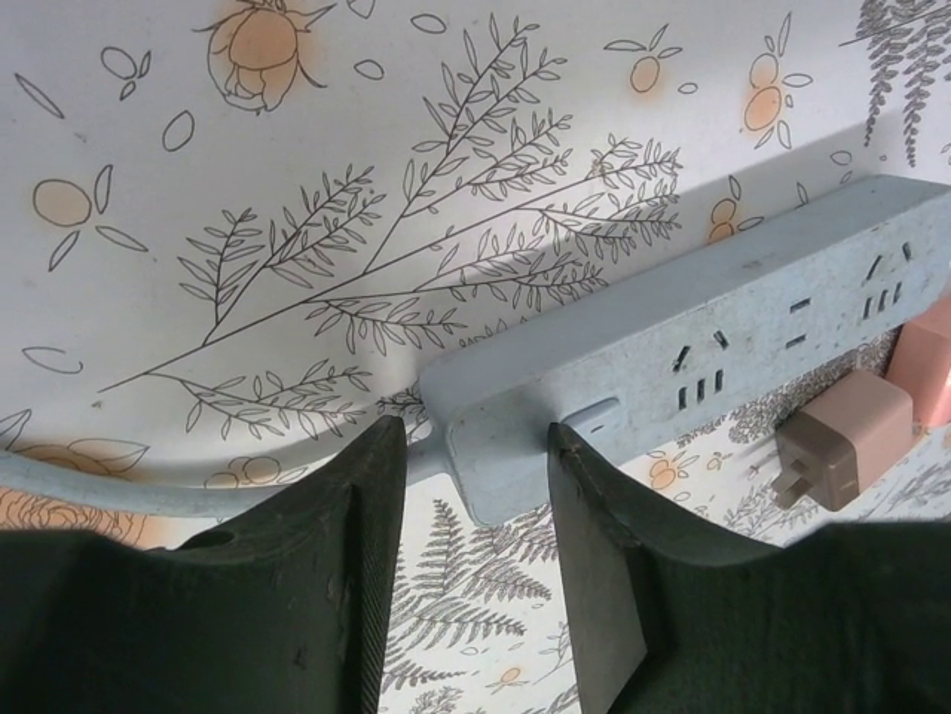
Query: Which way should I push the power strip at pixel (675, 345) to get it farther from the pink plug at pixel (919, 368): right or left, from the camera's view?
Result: left
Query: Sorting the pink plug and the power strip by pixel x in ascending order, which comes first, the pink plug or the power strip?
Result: the power strip
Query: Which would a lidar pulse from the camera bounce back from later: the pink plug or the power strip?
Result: the pink plug
